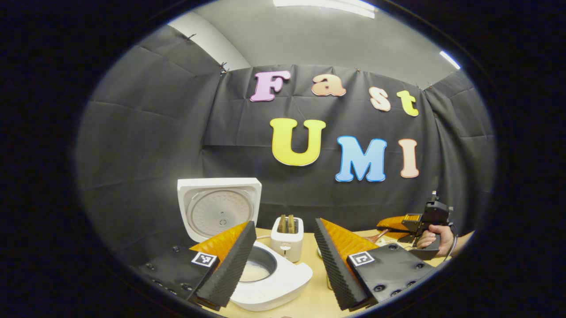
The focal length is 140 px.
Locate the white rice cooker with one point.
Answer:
[269,282]

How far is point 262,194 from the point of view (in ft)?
2.978

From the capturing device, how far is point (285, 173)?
2.933 feet

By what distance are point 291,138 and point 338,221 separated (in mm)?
719

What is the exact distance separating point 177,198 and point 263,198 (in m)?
0.580

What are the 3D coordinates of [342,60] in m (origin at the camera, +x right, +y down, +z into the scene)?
(0.978, -1.888, 1.613)

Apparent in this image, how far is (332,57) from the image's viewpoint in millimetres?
1638

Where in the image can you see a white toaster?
(287, 232)

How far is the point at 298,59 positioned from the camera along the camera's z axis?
192.1cm

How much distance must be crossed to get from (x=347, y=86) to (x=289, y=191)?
3.211 feet

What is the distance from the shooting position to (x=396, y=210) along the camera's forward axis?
0.727 m

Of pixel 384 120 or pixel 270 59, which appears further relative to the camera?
pixel 270 59

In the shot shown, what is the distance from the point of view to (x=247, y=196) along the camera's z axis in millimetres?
421

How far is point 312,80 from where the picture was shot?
3.039 ft

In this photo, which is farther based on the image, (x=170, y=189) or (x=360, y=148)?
(x=360, y=148)

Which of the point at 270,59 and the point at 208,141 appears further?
the point at 270,59

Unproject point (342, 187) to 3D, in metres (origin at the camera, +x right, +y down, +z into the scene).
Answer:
(0.382, 0.194, 0.836)

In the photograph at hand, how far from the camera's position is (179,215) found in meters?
0.672

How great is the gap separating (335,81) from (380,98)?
385mm
